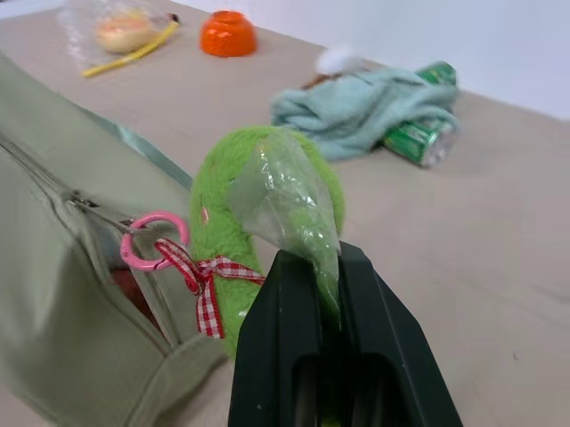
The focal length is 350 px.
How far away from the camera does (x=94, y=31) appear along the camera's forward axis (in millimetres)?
596

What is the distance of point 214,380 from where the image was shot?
232 millimetres

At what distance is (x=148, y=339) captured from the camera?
0.181m

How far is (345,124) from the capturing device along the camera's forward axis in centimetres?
40.0

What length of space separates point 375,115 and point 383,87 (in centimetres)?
3.4

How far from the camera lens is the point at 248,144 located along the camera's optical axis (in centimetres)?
10.4

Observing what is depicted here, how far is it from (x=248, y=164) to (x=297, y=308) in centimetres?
4.3

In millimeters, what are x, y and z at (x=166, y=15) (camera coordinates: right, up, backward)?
(-229, 397, -701)

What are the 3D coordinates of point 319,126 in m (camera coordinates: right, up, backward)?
(0.044, 0.099, -0.406)

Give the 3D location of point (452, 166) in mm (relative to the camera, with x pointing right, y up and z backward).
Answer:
(207, 56, -423)

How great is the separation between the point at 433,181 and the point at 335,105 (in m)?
0.141

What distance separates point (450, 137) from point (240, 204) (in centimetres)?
37.9

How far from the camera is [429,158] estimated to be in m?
0.406

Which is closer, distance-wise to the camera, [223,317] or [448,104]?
[223,317]

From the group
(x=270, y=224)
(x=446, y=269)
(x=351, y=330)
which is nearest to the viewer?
(x=351, y=330)

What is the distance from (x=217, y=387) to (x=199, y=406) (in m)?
0.016

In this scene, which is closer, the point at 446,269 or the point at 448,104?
the point at 446,269

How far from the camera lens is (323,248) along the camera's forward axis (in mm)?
72

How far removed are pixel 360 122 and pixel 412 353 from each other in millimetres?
366

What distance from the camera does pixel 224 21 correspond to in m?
0.619

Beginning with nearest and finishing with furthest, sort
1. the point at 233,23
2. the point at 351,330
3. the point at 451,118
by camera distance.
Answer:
the point at 351,330 < the point at 451,118 < the point at 233,23

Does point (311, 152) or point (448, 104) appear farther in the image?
point (448, 104)

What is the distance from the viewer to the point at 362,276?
0.069 m
